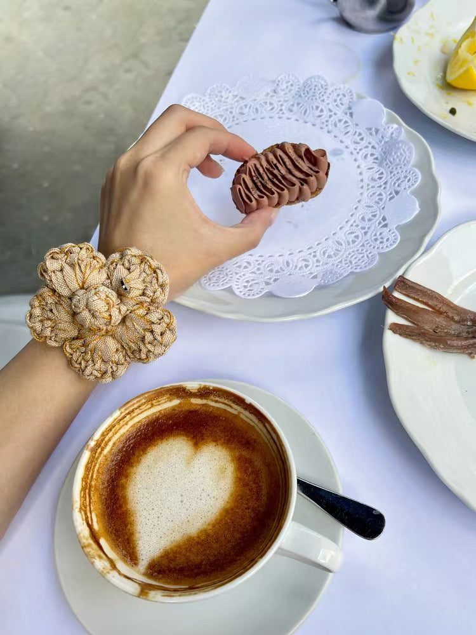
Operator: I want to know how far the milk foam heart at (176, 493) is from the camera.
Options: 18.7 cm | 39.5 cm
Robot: 39.5 cm
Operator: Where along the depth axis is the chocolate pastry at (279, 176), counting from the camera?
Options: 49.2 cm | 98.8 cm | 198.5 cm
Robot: 49.2 cm
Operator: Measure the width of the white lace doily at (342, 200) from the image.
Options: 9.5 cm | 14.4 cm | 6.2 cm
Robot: 14.4 cm
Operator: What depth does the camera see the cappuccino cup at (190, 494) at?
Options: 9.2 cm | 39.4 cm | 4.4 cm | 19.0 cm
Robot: 39.4 cm
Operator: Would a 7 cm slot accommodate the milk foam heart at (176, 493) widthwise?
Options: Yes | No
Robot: Yes
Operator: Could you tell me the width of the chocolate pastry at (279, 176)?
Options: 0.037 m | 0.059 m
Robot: 0.037 m
